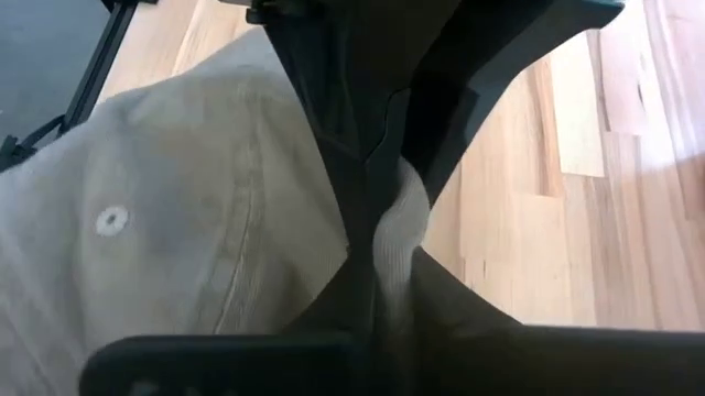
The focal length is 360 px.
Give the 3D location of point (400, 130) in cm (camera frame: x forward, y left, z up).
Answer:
(8.8, -1.2, 1.7)

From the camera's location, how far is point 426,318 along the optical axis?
7.0cm

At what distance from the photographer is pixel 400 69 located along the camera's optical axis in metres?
0.077

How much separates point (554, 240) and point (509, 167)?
2.89 inches

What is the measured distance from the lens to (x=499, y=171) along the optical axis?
12.70 inches

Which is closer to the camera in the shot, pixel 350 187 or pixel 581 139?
pixel 350 187

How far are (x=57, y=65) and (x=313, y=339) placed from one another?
430mm

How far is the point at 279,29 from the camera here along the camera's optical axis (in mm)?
91

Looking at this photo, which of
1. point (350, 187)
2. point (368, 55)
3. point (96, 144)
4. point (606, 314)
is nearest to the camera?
point (368, 55)

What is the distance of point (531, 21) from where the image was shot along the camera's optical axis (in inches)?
3.02

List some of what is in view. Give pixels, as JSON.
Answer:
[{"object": "hat", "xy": [166, 221]}]

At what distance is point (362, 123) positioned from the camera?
83 mm

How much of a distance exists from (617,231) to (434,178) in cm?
29.7

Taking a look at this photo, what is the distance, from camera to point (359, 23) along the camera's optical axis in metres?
0.068

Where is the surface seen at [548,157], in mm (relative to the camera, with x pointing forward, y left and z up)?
(330, -184, 39)

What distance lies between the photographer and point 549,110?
13.69 inches

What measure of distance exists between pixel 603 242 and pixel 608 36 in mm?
236

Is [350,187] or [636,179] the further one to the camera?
[636,179]
